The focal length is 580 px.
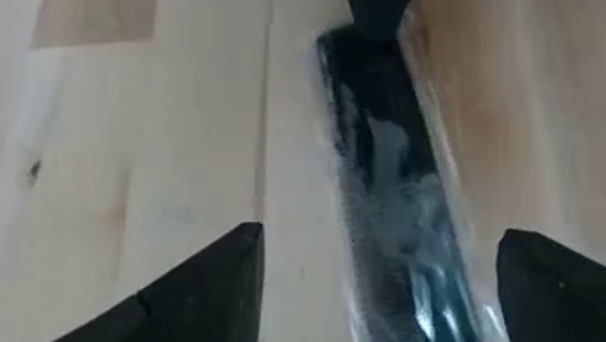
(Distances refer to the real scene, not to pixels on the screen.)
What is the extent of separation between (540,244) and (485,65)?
0.11 metres

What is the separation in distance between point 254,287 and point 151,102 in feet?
0.39

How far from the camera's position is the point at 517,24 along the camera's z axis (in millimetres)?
191

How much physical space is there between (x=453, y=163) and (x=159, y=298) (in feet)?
0.39

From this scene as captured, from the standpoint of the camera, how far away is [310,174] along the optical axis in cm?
17.9

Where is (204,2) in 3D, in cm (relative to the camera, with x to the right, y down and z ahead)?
(-3.6, -6.2, 21.2)

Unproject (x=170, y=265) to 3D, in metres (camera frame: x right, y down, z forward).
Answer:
(-0.039, 0.028, 0.173)

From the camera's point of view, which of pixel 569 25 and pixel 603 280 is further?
pixel 569 25

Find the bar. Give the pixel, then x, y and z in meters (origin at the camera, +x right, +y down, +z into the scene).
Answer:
(401, 253), at (0.028, 0.023, 0.165)

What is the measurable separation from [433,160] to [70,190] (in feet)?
0.38

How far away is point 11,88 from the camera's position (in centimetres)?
20.8

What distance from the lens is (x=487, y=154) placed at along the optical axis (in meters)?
0.17

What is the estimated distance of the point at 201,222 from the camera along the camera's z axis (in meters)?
0.18

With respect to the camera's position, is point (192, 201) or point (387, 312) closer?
point (387, 312)

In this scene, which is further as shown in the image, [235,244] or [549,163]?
[549,163]

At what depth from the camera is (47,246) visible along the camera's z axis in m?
0.18

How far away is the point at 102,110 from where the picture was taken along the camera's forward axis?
199mm

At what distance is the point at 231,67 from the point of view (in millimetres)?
199
